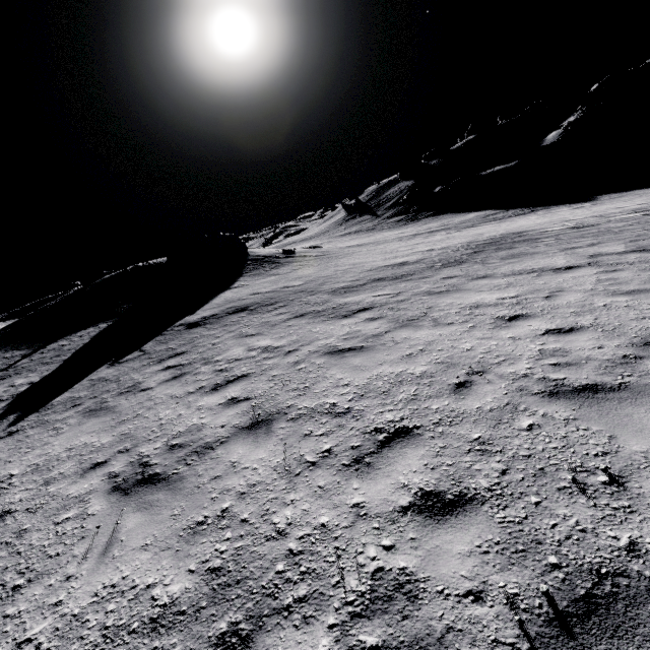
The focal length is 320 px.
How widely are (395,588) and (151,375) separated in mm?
8406

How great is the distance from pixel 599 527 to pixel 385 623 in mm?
1757

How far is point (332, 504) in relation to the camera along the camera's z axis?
3.29 m

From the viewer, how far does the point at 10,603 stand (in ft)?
10.6

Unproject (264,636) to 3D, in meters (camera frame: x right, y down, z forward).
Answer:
(-0.44, 2.26, 2.36)

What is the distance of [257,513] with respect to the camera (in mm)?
3445

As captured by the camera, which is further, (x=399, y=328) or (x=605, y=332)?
(x=399, y=328)

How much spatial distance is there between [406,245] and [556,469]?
21.5 metres

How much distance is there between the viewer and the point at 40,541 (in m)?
3.94

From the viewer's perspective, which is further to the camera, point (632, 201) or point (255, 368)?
point (632, 201)

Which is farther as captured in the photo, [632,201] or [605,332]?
[632,201]

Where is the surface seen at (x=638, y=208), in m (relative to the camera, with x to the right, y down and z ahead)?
(18.03, -6.69, 18.70)

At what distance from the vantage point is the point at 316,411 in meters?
4.98

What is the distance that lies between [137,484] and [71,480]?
147cm

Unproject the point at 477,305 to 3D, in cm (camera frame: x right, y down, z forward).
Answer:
(358, -46, 762)

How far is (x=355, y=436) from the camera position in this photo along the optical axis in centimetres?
419

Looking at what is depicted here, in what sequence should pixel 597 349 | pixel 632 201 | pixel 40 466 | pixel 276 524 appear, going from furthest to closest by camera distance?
1. pixel 632 201
2. pixel 40 466
3. pixel 597 349
4. pixel 276 524

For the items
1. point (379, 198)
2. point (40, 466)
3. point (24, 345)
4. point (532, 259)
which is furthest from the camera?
point (379, 198)

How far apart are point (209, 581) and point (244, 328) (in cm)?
852

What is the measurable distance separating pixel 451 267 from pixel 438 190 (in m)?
45.4

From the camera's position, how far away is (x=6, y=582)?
3.49 metres

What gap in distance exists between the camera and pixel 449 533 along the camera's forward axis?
271 centimetres

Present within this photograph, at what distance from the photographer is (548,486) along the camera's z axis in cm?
287
